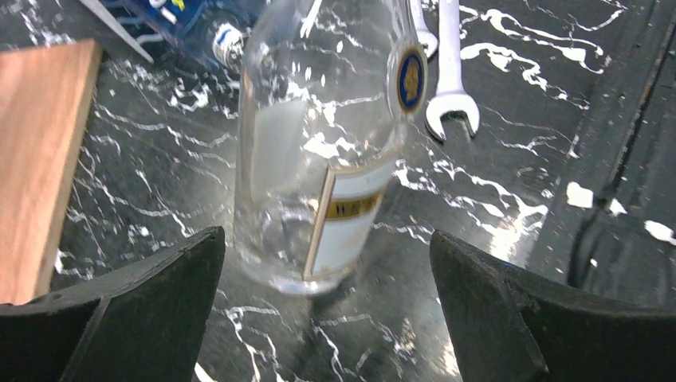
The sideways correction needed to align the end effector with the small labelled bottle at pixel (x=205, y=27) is 10.1 centimeters to the left.
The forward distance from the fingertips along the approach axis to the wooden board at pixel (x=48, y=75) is 24.1 centimeters.
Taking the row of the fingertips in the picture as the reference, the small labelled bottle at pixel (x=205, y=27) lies above it.
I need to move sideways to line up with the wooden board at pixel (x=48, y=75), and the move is 29.4 centimeters to the left.
